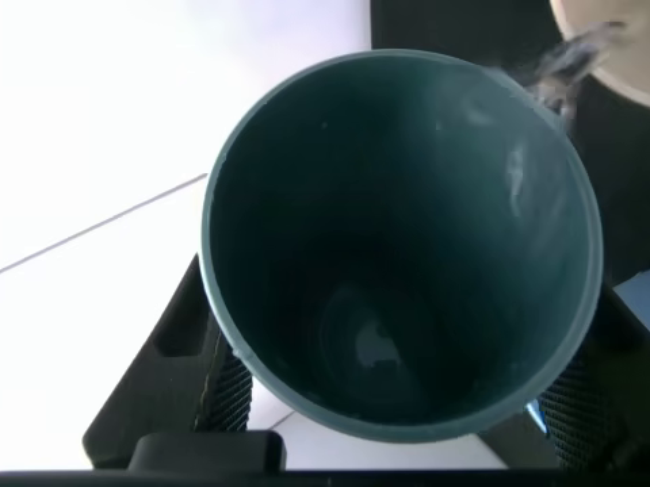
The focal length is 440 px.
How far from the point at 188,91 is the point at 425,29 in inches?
8.21

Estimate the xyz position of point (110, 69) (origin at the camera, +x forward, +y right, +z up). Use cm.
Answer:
(37.7, -18.2, 14.8)

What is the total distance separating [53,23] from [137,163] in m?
0.126

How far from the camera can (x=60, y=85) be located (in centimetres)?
38.3

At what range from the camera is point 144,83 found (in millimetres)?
382

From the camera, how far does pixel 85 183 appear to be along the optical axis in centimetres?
42.8

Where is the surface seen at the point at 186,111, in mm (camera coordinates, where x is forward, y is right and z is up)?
(393, -123, 118)

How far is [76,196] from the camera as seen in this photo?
0.436 m

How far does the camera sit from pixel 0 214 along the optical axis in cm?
44.6

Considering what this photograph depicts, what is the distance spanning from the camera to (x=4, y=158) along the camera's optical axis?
41.7cm

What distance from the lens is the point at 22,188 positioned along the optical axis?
0.432 m

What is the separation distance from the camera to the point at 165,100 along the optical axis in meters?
0.388

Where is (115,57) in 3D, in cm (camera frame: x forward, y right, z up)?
(37.1, -17.5, 15.7)

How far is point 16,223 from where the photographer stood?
0.451 meters

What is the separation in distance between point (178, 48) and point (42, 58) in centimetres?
11.5
